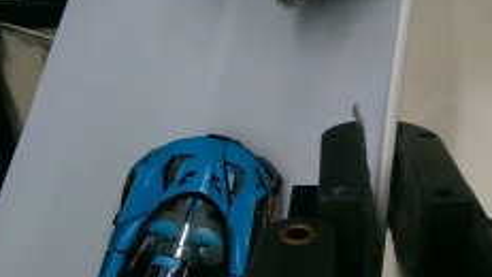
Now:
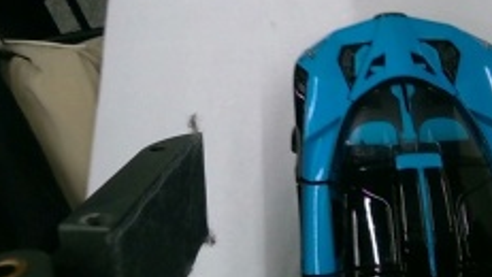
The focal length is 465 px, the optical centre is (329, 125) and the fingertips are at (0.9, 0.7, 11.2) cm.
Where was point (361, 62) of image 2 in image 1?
[181, 171]
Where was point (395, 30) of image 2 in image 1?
[212, 151]
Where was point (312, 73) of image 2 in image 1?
[139, 176]
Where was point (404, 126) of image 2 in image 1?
[184, 229]
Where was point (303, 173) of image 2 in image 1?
[112, 243]
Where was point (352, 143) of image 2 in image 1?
[149, 231]
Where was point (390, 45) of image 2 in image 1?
[203, 164]
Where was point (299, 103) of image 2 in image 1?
[128, 192]
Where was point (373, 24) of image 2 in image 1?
[203, 141]
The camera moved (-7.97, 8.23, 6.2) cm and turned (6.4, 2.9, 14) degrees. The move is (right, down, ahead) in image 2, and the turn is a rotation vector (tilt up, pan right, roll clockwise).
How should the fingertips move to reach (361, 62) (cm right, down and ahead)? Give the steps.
In image 1: (181, 171)
Lens distortion: small
Corrected for the turn = (181, 171) rotated by (-6.4, -2.9, -14) degrees = (174, 264)
Shift in y = 264 - 62 = 202 px
Pixels from centre = 264 - 125 = 139 px
Depth = (focal length * move down - pixels from centre * move ahead) / shift = (465 * 8.23 - 139 * 6.2) / 202 = (3826.95 - 861.8) / 202 = 2965.15 / 202 = 14.7 cm
Right of the camera = (x - centre x) * depth / focal length = (361 - 329) * 14.7 / 465 = 1.0 cm
Down from the camera = (y - centre y) * depth / focal length = (62 - 125) * 14.7 / 465 = -2.0 cm
Offset = (right, down, depth) - fingertips = (1.0, -2.0, 14.7) - (0.9, 0.7, 11.2) = (0.1, -2.7, 3.5) cm
Between the fingers? no
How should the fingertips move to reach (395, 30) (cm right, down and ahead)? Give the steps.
In image 1: (212, 151)
Lens distortion: small
Corrected for the turn = (212, 151) rotated by (-6.4, -2.9, -14) degrees = (201, 235)
Shift in y = 235 - 30 = 205 px
Pixels from centre = 235 - 125 = 110 px
Depth = (focal length * move down - pixels from centre * move ahead) / shift = (465 * 8.23 - 110 * 6.2) / 205 = (3826.95 - 682) / 205 = 3144.95 / 205 = 15.3 cm
Right of the camera = (x - centre x) * depth / focal length = (395 - 329) * 15.3 / 465 = 2.2 cm
Down from the camera = (y - centre y) * depth / focal length = (30 - 125) * 15.3 / 465 = -3.1 cm
Offset = (right, down, depth) - fingertips = (2.2, -3.1, 15.3) - (0.9, 0.7, 11.2) = (1.3, -3.8, 4.1) cm
Between the fingers? no
